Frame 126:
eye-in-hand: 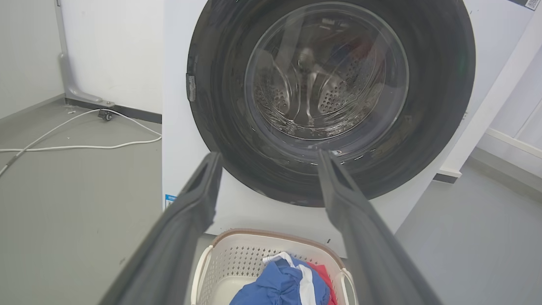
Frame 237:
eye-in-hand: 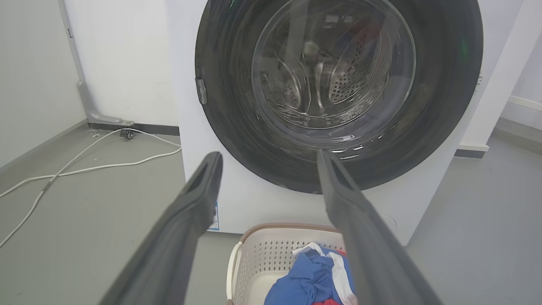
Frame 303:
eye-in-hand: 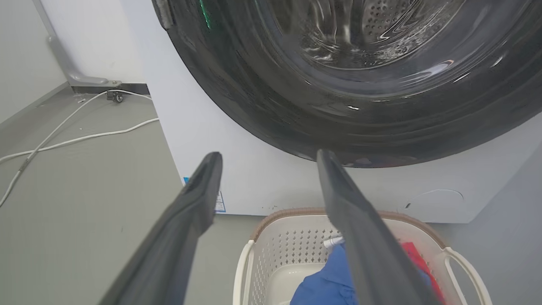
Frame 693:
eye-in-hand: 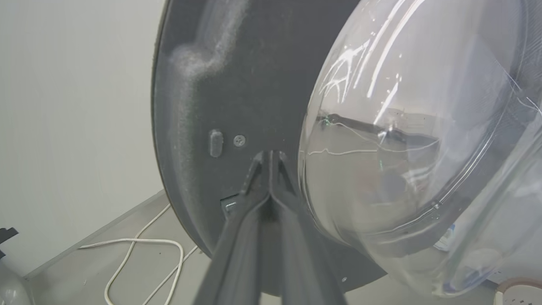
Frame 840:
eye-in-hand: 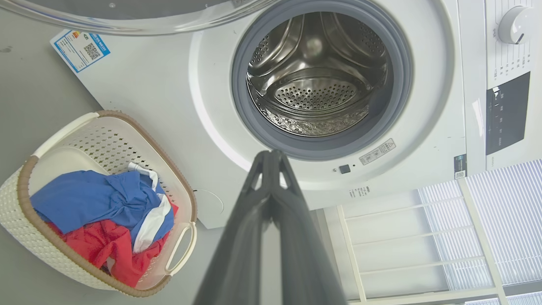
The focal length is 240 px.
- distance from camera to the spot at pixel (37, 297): 38.7 cm
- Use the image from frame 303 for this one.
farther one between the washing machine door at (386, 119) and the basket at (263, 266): the basket
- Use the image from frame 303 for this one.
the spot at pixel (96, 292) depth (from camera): 45.7 cm
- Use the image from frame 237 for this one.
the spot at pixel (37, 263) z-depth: 61.5 cm
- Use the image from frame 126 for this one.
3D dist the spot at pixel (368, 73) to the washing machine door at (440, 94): 13.0 cm
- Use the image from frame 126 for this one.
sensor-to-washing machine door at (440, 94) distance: 39.6 cm
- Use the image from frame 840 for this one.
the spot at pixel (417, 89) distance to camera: 42.5 cm
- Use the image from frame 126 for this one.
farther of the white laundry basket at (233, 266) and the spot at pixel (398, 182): the white laundry basket at (233, 266)
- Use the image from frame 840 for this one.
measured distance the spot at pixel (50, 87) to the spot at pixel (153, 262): 41.3 cm
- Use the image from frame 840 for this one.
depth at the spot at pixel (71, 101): 51.0 cm
